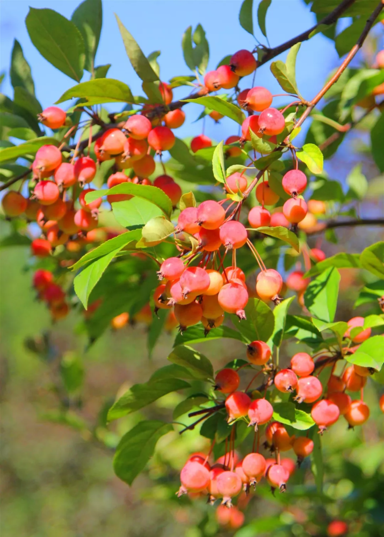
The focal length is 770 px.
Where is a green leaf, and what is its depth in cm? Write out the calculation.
Position in the image: (138, 192)
Edge pixels: (86, 194), (171, 202)
Apparent span = sqrt((171 - 86)^2 + (202 - 194)^2) = 85 px
True span ≈ 4.7 cm
Distance from the camera = focal length * true span / apparent span = 770 * 4.7 / 85 = 42.6 cm
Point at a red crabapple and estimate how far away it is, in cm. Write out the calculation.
Position in the image: (233, 298)
Edge pixels: (228, 283), (240, 319)
Apparent span = sqrt((240 - 228)^2 + (319 - 283)^2) = 38 px
True span ≈ 1.9 cm
Distance from the camera = focal length * true span / apparent span = 770 * 1.9 / 38 = 38.5 cm
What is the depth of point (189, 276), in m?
0.37
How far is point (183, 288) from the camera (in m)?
0.37
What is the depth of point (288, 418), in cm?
42.3
